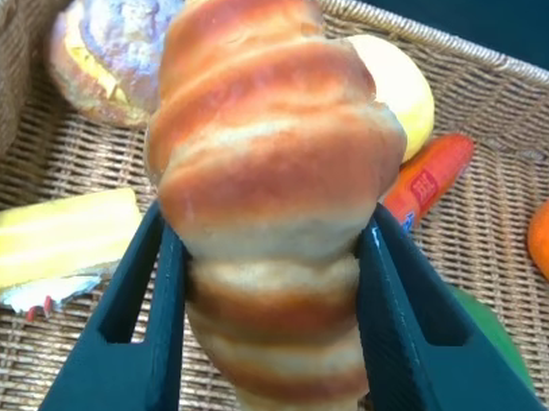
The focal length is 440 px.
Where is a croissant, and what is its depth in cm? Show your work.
Position in the image: (269, 236)
Opposite edges: (159, 198), (361, 229)
Size in pixels = √((361 − 159)² + (229 − 198)²) = 204 px
Physical size ≈ 4.5 cm
Distance = focal length × physical size ÷ size in pixels = 440 × 4.5 ÷ 204 = 9.7 cm
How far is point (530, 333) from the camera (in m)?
0.261
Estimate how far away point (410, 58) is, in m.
0.243
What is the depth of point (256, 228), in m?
0.090
